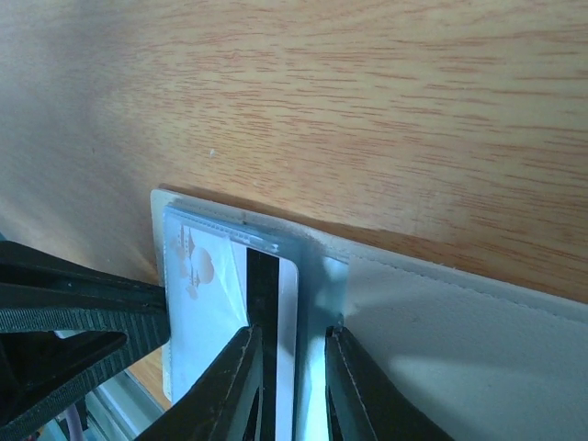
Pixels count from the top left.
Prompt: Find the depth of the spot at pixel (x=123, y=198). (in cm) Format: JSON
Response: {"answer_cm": 17.9}

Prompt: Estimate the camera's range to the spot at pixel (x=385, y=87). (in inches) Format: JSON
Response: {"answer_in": 3.3}

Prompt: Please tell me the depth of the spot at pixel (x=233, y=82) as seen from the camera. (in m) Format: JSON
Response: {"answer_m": 0.115}

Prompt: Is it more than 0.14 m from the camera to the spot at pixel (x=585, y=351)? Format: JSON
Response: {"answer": false}

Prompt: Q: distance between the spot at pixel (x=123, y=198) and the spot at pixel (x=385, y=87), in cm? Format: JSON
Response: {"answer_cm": 14.4}

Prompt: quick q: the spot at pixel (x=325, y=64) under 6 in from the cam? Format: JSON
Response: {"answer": true}

